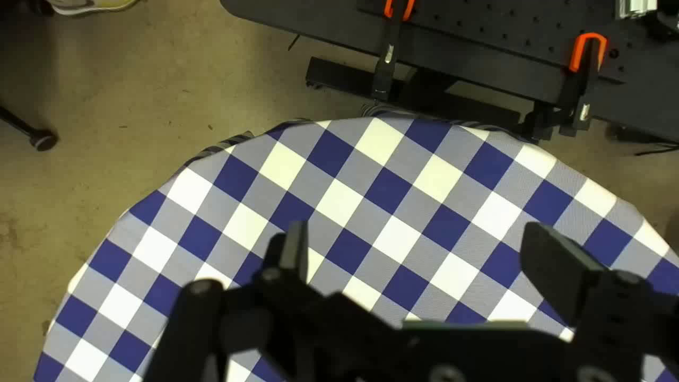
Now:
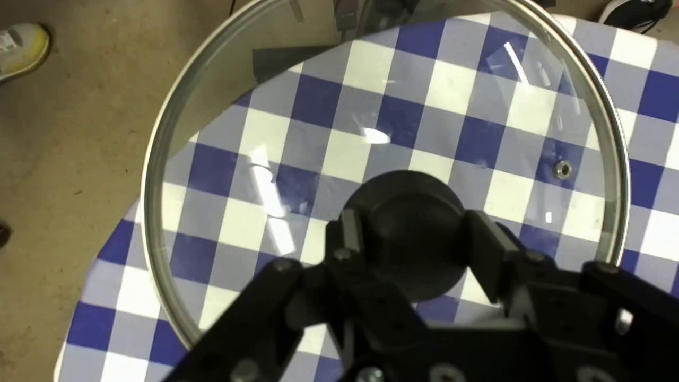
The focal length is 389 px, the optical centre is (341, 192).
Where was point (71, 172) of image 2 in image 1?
[123, 108]
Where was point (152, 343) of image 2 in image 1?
[149, 288]
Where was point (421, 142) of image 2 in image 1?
[397, 212]
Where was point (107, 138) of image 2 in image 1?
[163, 89]
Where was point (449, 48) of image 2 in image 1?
[442, 148]
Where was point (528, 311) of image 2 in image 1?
on the gripper
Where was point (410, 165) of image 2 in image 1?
[383, 226]
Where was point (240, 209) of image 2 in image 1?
[245, 214]
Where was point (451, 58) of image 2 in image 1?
[441, 156]
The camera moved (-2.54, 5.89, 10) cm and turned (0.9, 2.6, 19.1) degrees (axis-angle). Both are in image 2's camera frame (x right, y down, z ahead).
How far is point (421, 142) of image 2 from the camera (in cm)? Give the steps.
Same point in image 1: (397, 212)
Lens distortion: small
Corrected for the turn = (397, 212) rotated by (-0.9, -2.6, -19.1) degrees = (384, 201)
Parallax in y = 201 - 142 = 59 px
Pixels from centre = 201 - 192 = 9 px
Depth = (focal length × move down - pixels from centre × move ahead) / parallax = (389 × 5.89 - 9 × 10) / 59 = (2291.21 - 90) / 59 = 2201.21 / 59 = 37.3 cm
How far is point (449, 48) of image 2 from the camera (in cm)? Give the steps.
Same point in image 1: (442, 148)
Lens distortion: small
Corrected for the turn = (442, 148) rotated by (-0.9, -2.6, -19.1) degrees = (405, 127)
Parallax in y = 127 - 48 = 79 px
Pixels from centre = 127 - 192 = -65 px
Depth = (focal length × move down - pixels from centre × move ahead) / parallax = (389 × 5.89 - (-65) × 10) / 79 = (2291.21 - (-650)) / 79 = 2941.21 / 79 = 37.2 cm
